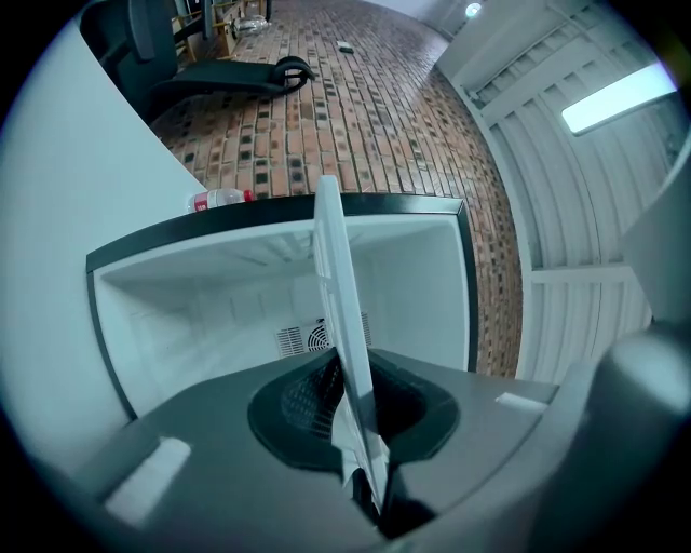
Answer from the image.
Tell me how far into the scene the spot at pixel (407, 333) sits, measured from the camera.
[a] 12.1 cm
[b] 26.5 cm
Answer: b
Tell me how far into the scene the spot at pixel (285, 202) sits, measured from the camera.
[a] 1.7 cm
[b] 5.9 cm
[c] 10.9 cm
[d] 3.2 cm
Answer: c
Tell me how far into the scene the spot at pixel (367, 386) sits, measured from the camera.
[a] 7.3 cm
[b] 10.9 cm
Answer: a
